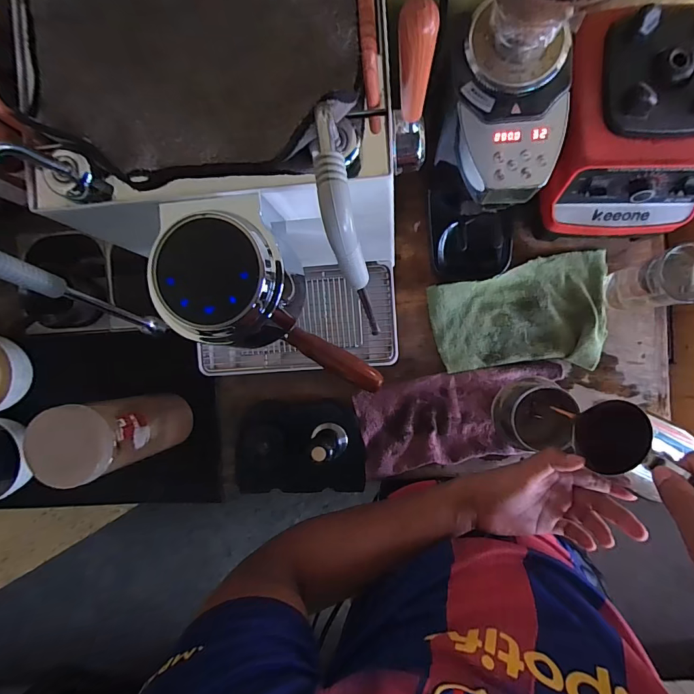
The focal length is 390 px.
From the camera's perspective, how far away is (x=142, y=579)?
4.827 feet

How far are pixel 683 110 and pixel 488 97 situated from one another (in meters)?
0.23

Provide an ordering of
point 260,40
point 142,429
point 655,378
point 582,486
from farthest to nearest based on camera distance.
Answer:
1. point 655,378
2. point 142,429
3. point 582,486
4. point 260,40

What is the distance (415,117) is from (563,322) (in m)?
0.39

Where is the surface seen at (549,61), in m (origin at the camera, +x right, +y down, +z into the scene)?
(0.179, -0.249, 0.352)

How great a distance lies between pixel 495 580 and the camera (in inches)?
13.53

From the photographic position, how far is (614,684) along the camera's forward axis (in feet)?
0.84

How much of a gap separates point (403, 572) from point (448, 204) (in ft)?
1.53

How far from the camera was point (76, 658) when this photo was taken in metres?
1.32

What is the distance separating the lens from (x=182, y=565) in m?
1.54

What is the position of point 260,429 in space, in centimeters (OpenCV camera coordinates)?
(-12.7, 12.4, 59.0)

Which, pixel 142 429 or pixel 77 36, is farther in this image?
pixel 142 429

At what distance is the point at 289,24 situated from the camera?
0.30 m

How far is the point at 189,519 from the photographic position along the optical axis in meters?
1.59

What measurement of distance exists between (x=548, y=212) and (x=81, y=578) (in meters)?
1.73

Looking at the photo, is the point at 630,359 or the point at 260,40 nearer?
the point at 260,40

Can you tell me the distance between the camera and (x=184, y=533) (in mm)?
1565

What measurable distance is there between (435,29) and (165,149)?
208 millimetres

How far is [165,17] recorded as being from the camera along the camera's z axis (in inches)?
12.43

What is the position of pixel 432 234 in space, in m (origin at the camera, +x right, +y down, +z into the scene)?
(0.126, -0.162, 0.581)

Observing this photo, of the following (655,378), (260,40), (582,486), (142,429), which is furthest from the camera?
(655,378)

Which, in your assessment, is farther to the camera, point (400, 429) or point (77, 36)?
point (400, 429)

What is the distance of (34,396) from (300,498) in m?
0.88
